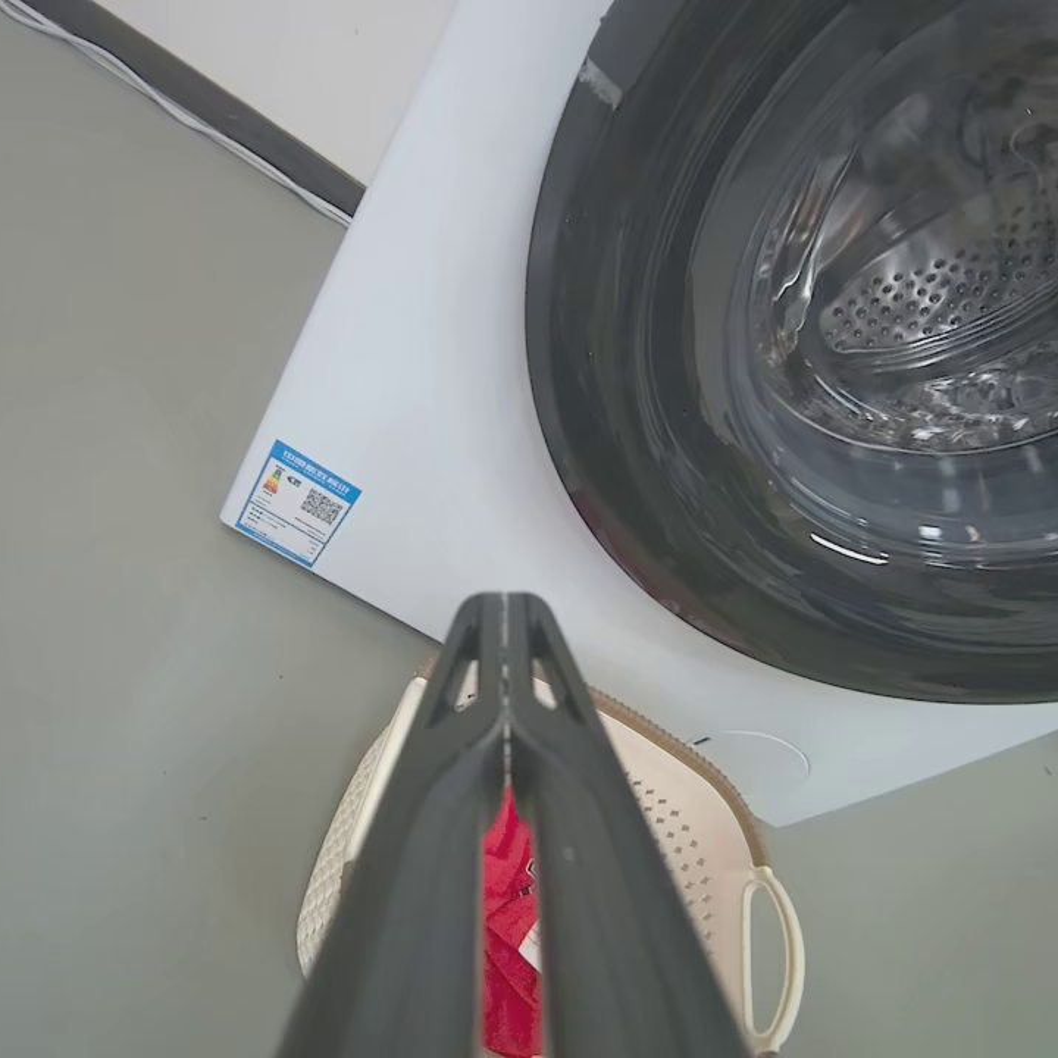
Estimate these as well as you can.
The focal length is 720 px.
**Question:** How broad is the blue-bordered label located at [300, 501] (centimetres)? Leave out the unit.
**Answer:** 6.8

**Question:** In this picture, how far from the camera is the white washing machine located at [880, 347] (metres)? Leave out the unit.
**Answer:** 0.399

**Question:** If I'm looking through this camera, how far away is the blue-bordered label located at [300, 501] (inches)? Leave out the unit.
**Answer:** 20.7

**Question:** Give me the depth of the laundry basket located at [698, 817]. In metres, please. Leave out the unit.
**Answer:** 0.540

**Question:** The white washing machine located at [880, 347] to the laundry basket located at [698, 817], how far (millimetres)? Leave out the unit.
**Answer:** 362

